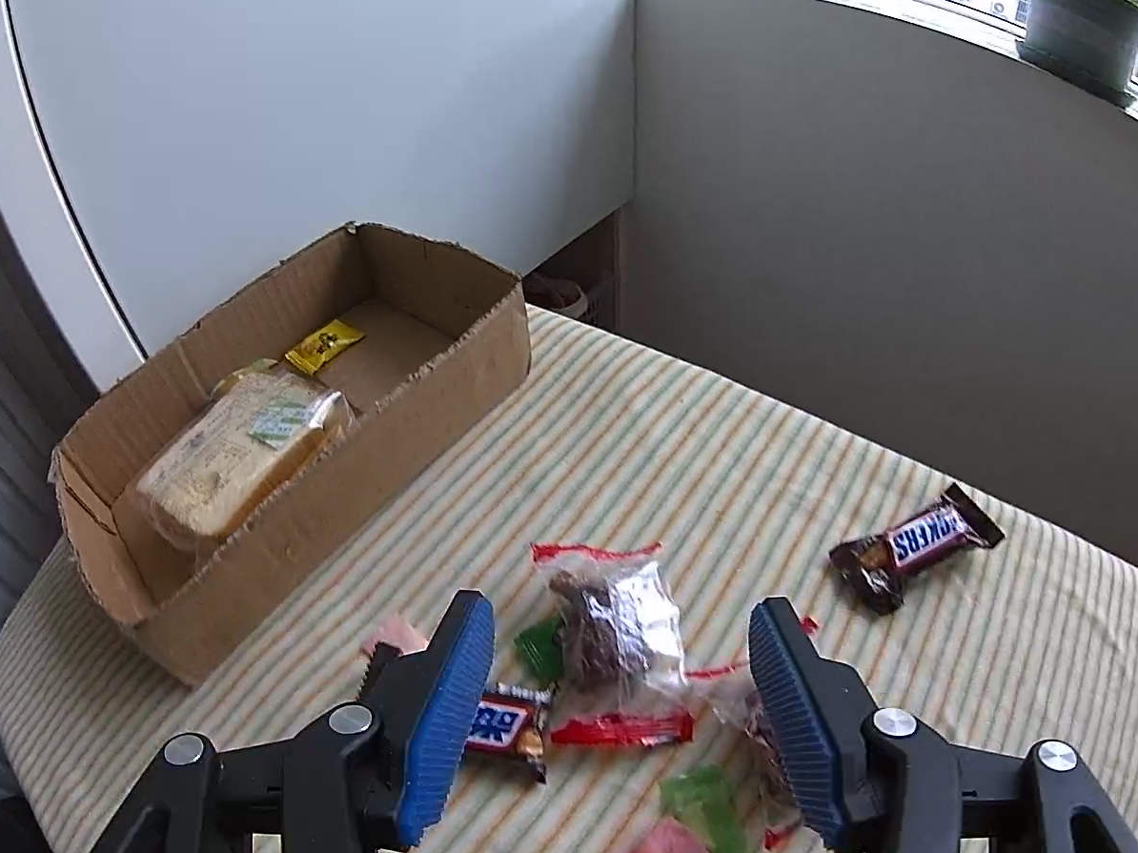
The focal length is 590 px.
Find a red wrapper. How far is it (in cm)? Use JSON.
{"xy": [623, 728], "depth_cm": 20.0}
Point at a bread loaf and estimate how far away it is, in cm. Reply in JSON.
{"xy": [242, 452], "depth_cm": 24.5}
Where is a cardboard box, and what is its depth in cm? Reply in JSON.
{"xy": [461, 390], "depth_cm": 27.9}
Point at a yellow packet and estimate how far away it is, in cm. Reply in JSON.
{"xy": [325, 347], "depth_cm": 33.3}
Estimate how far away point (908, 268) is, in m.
0.604
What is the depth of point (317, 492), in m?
0.223
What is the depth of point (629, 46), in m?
0.584
